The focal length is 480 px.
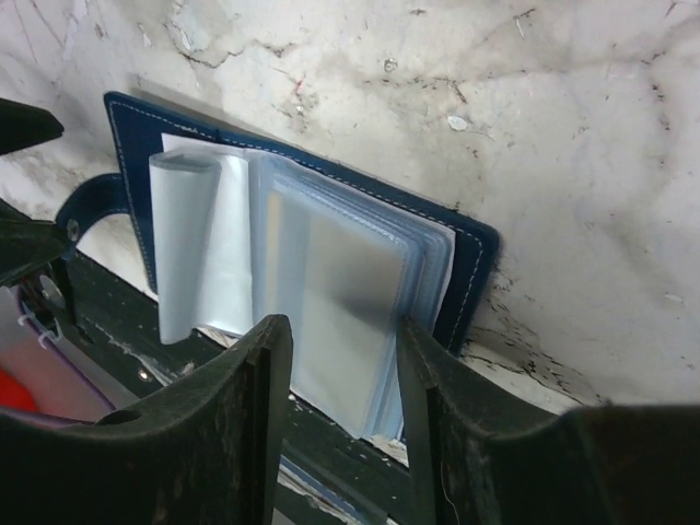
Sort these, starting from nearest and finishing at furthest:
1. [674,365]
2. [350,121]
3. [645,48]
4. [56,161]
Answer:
[645,48]
[674,365]
[350,121]
[56,161]

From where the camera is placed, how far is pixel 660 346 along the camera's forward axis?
11.4 centimetres

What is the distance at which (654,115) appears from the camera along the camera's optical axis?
94 mm

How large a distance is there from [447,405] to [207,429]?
0.038m

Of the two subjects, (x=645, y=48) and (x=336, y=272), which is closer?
(x=645, y=48)

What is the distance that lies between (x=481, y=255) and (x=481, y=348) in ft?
0.113

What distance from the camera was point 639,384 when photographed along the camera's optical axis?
12.2 cm

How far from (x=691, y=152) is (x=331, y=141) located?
0.303 feet

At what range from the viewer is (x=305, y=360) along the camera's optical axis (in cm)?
18.8

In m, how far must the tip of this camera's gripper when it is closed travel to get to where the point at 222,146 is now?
0.077

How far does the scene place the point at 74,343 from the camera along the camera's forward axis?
41.6 cm

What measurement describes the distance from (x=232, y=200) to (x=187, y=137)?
3.0 centimetres

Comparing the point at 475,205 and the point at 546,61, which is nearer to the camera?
the point at 546,61

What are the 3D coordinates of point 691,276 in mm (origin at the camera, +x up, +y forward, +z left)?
(-3, 103, -76)

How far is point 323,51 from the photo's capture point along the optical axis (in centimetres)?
13.3

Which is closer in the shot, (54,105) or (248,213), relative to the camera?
(248,213)

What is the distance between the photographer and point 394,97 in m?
0.127

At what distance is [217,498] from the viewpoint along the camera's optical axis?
2.91 inches

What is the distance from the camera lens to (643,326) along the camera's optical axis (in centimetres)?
11.5

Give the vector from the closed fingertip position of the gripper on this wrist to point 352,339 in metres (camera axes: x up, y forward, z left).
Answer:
(-0.007, 0.016, -0.003)

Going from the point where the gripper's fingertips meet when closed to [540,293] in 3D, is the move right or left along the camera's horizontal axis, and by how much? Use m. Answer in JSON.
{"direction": "right", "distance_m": 0.054}

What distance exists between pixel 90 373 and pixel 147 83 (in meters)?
0.335

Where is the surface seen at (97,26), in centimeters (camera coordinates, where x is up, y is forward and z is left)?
(9.4, 19.0, 10.1)

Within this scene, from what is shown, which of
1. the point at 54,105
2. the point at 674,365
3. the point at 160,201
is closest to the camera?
the point at 674,365

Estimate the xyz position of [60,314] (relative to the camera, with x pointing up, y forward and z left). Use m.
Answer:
(-0.042, 0.389, 0.237)

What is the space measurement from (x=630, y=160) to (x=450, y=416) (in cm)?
7.0

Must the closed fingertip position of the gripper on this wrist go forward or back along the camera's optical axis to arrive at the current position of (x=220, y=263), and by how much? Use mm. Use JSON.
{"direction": "forward", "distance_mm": 45}
